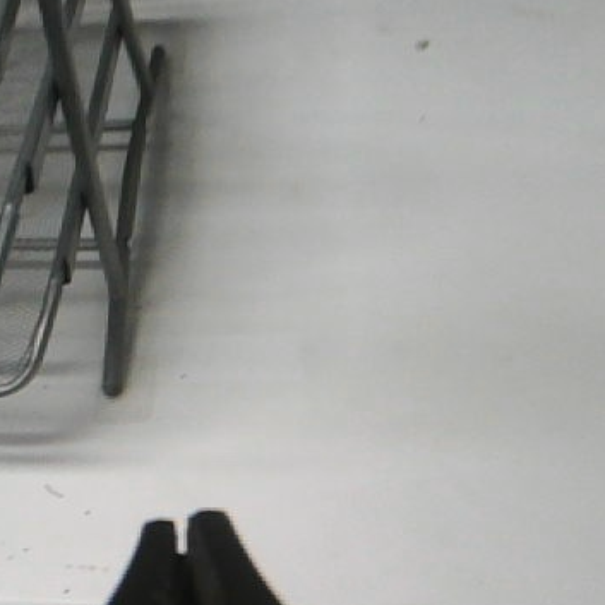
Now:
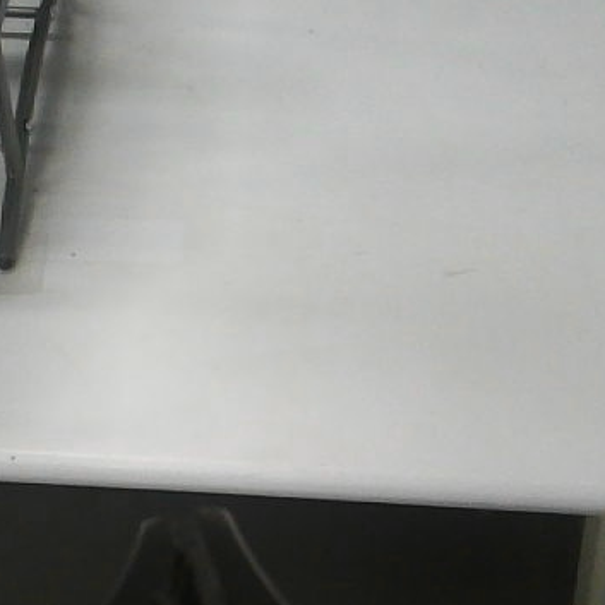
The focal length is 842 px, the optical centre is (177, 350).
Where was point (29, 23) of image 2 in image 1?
[126, 135]
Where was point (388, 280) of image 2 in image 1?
[538, 390]
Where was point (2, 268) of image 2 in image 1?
[110, 395]
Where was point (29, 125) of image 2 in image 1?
[131, 242]
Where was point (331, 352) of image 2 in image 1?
[481, 478]
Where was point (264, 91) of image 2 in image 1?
[377, 184]
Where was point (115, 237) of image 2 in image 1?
[227, 355]
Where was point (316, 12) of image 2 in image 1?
[426, 95]
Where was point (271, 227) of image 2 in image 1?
[397, 334]
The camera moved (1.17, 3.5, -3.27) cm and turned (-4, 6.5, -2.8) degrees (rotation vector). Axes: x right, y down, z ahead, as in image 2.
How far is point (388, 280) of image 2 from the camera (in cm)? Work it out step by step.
Match in image 1: (538, 390)
Lens distortion: small
Without the rotation = (538, 390) rotated by (4, -6.5, 2.8) degrees = (428, 345)
Disparity in y = 345 − 280 = 65 px
Pixels from centre = 345 − 350 = -5 px
Depth = (focal length × move down − pixels from centre × move ahead) / disparity = (842 × 3.5 − (-5) × (-3.27)) / 65 = (2947 − 16.35) / 65 = 2930.65 / 65 = 45.1 cm
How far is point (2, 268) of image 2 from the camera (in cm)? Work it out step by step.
Match in image 1: (110, 395)
Lens distortion: small
Without the rotation = (110, 395) rotated by (4, -6.5, 2.8) degrees = (12, 331)
Disparity in y = 331 − 268 = 63 px
Pixels from centre = 331 − 350 = -19 px
Depth = (focal length × move down − pixels from centre × move ahead) / disparity = (842 × 3.5 − (-19) × (-3.27)) / 63 = (2947 − 62.13) / 63 = 2884.87 / 63 = 45.8 cm
